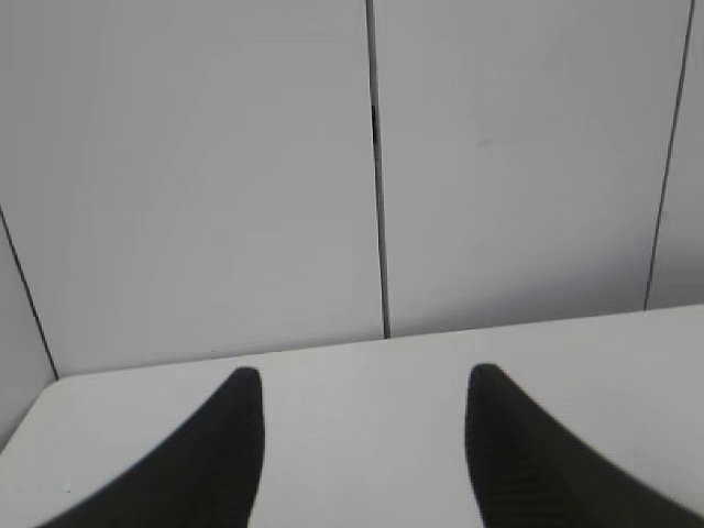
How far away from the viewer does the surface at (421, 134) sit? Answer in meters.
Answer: 0.589 m
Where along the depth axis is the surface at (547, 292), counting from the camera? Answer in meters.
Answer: 0.689 m
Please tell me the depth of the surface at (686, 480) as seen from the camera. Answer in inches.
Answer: 17.0 in
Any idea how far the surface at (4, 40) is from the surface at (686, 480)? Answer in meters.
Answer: 0.706 m
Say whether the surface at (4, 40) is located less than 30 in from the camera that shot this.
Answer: yes
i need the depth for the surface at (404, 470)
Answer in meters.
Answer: 0.464 m
